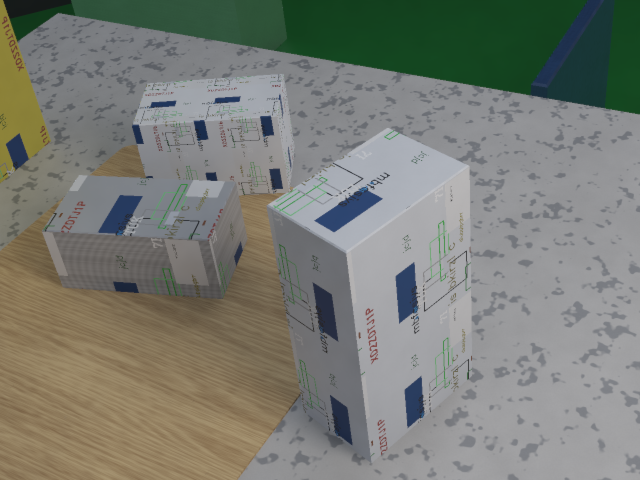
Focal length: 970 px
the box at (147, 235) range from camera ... 68.6 centimetres
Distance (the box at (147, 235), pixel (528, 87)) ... 192.2 centimetres
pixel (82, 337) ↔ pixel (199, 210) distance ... 12.3 centimetres
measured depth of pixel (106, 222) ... 70.2 centimetres
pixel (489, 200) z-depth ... 76.9 centimetres
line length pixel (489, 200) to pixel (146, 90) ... 29.5 centimetres
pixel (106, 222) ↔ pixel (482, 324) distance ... 27.7 centimetres
